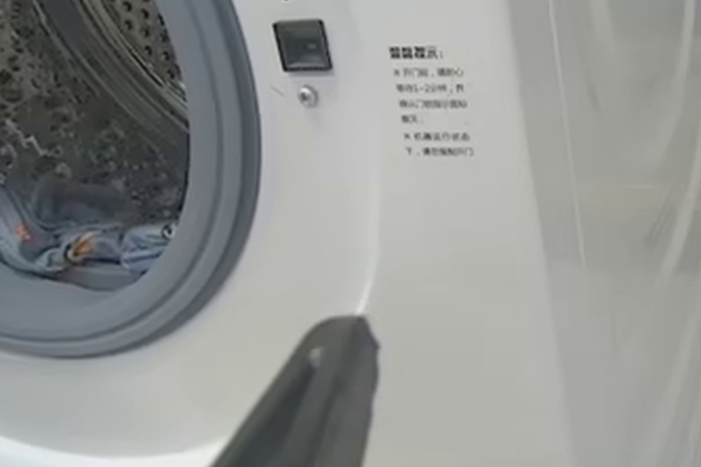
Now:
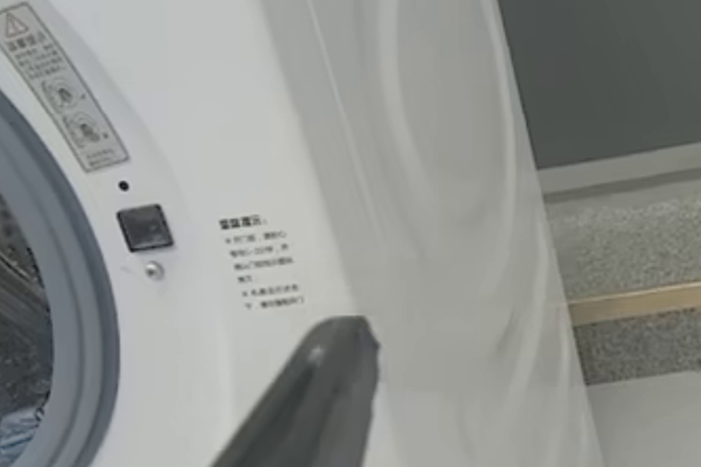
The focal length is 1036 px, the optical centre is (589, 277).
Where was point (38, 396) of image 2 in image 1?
[165, 210]
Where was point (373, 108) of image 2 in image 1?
out of view
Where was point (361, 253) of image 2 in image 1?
[541, 104]
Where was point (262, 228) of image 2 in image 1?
[436, 62]
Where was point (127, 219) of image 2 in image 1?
[284, 33]
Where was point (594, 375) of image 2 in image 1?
out of view
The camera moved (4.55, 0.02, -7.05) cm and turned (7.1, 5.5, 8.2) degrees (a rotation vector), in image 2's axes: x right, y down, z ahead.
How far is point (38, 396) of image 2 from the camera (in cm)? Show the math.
Match in image 1: (165, 210)
Lens distortion: small
Without the rotation = (165, 210) rotated by (-7.1, -5.5, -8.2) degrees = (46, 410)
Disparity in y = 410 - 396 = 14 px
Pixels from centre = 410 - 277 = 133 px
Depth = (focal length · move down - pixels from centre · move ahead) / disparity = (1036 · 0.02 - 133 · (-7.05)) / 14 = (20.72 - (-937.65)) / 14 = 958.37 / 14 = 68.5 cm
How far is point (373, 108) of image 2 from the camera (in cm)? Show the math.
Match in image 1: out of view, so can't triangulate
Depth by eye ≈ 57.5 cm
